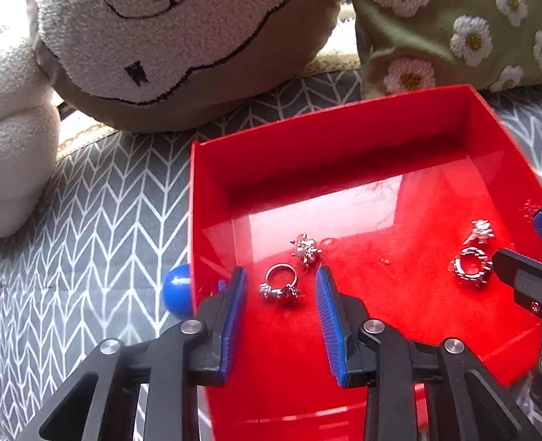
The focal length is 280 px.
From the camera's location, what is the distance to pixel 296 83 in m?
0.26

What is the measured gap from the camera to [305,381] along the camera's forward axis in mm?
142

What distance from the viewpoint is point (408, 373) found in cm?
5.6

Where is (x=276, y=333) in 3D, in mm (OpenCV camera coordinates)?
(3, 70, 160)

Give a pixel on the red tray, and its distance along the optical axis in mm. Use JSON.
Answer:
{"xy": [211, 178], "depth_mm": 180}

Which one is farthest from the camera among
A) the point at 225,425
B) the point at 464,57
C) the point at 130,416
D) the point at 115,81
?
the point at 115,81

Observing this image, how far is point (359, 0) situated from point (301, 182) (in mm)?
164

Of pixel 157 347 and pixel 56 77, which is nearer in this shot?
pixel 157 347

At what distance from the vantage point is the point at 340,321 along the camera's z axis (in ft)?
0.27

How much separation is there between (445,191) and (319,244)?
10.1 cm

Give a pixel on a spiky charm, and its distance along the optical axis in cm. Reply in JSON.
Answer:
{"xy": [305, 250], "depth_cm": 17.3}

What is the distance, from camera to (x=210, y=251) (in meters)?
0.15

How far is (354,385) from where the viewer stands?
2.59 inches

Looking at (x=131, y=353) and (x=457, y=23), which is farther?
(x=457, y=23)

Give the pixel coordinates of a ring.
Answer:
[280,287]

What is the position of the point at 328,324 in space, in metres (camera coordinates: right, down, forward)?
(0.020, 0.036, 0.089)

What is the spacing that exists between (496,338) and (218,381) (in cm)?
16.9

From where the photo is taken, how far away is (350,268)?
16.6 centimetres

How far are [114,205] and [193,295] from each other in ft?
0.59

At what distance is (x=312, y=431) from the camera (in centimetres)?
12.6
